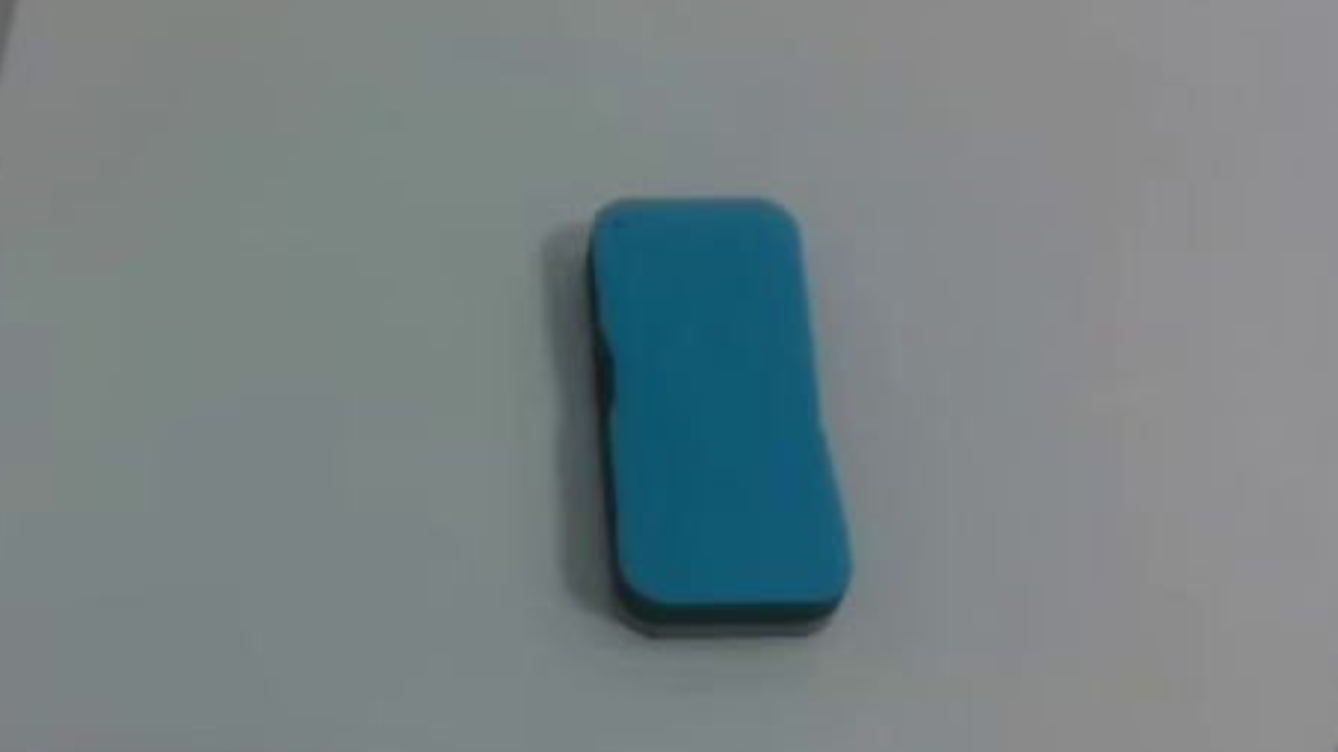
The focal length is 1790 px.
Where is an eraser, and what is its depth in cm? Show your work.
Position in the image: (717, 421)
Opposite edges: (599, 425), (821, 406)
Apparent size = √((821 − 599)² + (425 − 406)²) = 223 px
Physical size ≈ 4.4 cm
Distance from the camera = focal length × physical size ÷ apparent size = 1790 × 4.4 ÷ 223 = 35.3 cm
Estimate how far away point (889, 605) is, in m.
0.362
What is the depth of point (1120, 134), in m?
0.435
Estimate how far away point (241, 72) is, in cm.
43.4
